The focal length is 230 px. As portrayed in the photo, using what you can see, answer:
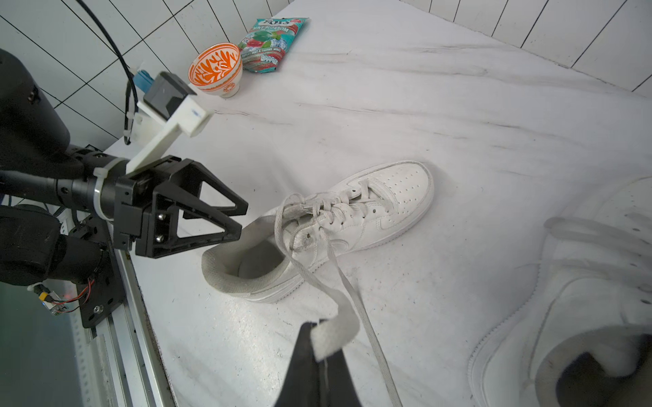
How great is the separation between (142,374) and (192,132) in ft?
1.099

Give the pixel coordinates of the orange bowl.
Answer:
(216, 71)

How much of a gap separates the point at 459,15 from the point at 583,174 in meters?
0.335

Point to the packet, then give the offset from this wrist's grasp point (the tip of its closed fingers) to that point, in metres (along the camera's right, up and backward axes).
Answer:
(272, 39), offset (-0.096, 0.379, -0.393)

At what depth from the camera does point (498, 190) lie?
0.294 m

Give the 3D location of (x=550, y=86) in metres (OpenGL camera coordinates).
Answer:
(0.342, 0.160, -0.331)

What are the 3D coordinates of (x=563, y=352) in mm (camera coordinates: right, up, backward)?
(174, -98, -160)

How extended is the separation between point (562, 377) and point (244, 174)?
0.418m

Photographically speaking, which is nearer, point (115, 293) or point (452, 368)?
point (452, 368)

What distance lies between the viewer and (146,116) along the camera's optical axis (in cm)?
19.8

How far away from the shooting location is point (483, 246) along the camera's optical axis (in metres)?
0.274

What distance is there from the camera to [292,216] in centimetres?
23.6

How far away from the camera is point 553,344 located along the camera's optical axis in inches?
6.46

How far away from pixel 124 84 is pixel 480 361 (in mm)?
777

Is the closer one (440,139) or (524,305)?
(524,305)

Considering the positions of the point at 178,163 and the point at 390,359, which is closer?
the point at 178,163

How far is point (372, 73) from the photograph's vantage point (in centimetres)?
42.3

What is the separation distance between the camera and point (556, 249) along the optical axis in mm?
255

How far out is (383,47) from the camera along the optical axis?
1.448 ft
